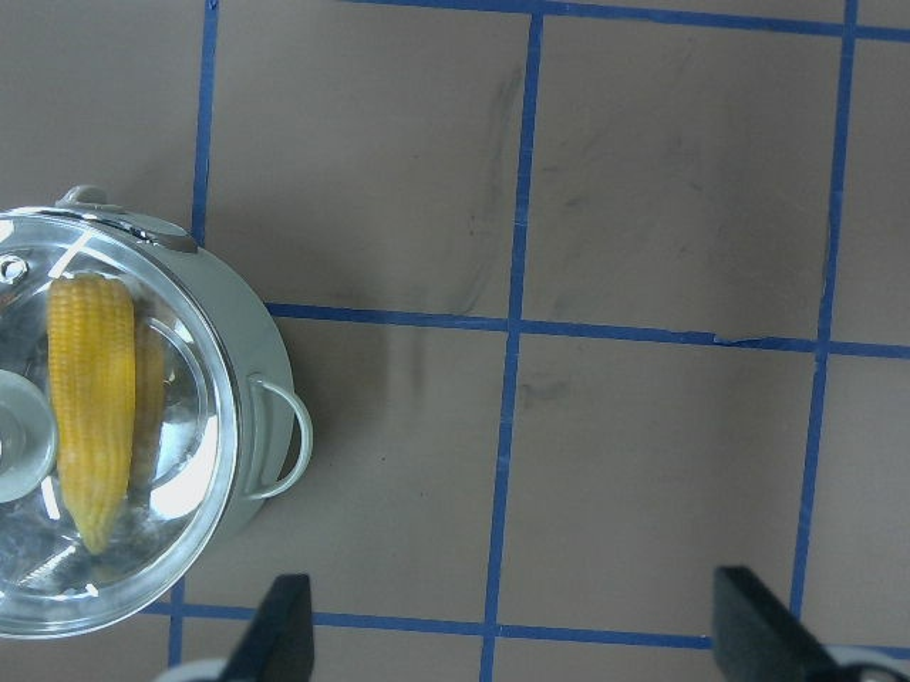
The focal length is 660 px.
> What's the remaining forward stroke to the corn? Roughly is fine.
Around 9 inches to go.
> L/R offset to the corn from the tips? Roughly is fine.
From here, 9 inches left.
